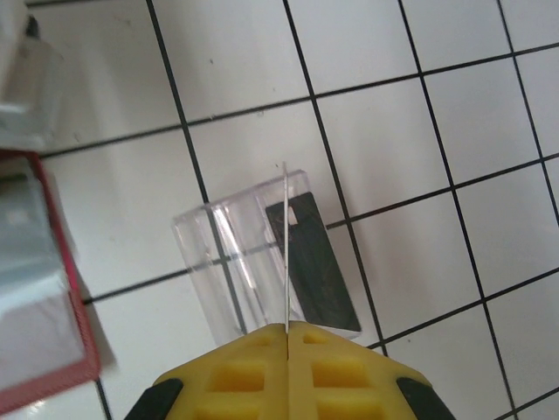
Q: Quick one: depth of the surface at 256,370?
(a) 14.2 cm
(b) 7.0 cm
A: (b) 7.0 cm
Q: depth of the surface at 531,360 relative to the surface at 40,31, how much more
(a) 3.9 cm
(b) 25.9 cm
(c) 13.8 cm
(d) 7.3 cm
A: (d) 7.3 cm
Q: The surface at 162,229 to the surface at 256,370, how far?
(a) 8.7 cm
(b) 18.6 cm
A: (b) 18.6 cm
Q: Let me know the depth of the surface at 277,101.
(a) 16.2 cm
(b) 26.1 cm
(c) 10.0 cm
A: (b) 26.1 cm
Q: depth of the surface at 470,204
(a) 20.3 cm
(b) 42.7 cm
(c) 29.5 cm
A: (c) 29.5 cm
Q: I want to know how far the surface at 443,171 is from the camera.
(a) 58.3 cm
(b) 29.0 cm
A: (b) 29.0 cm
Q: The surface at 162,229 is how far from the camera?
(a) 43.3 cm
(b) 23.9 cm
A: (b) 23.9 cm
